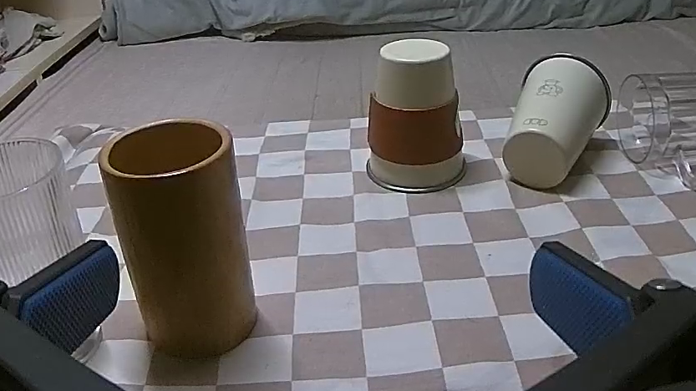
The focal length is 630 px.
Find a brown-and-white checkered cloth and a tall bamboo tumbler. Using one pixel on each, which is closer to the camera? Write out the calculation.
Brown-and-white checkered cloth: pixel (393, 303), depth ≈ 36.2 cm
Tall bamboo tumbler: pixel (170, 175), depth ≈ 28.4 cm
Comparison: 28.4 < 36.2
Answer: tall bamboo tumbler
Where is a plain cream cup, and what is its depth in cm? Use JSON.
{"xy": [565, 99], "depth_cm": 47.4}
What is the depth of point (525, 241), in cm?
40.9
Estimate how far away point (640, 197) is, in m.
0.440
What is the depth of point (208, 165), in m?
0.296
